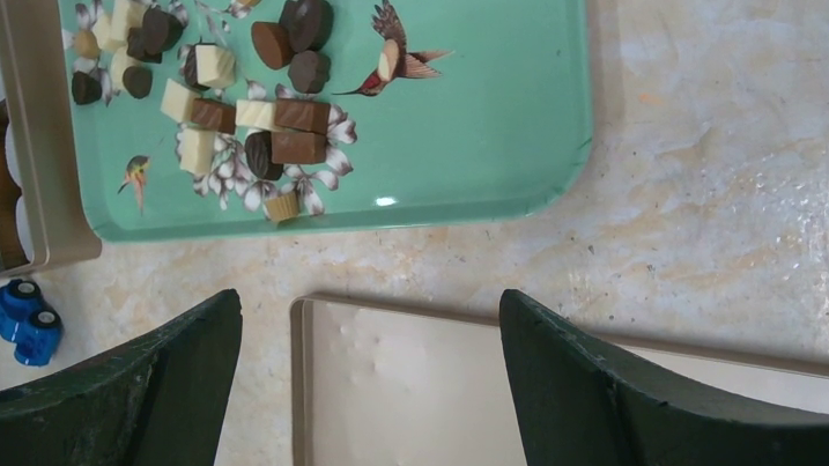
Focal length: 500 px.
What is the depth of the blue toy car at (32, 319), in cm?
53.6
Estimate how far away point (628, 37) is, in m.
0.245
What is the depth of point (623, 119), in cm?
24.9
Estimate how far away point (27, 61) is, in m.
0.453
